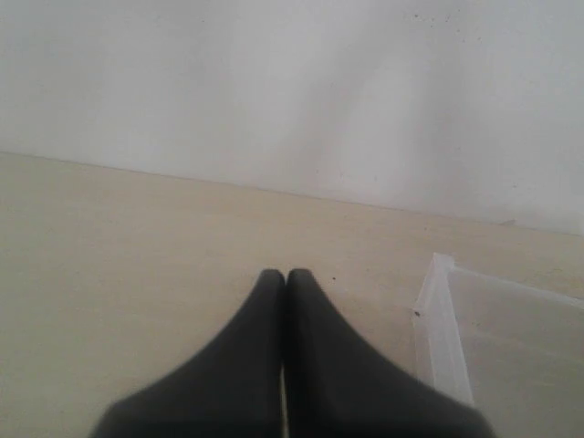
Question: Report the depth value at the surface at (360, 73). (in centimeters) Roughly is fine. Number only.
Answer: 52

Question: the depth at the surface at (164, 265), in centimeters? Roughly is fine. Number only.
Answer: 42

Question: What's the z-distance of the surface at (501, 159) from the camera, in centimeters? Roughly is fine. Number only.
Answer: 56

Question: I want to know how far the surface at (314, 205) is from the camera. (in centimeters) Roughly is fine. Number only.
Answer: 58

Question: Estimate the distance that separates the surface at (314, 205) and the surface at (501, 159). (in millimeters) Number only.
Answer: 238

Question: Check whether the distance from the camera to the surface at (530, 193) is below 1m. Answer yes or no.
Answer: yes

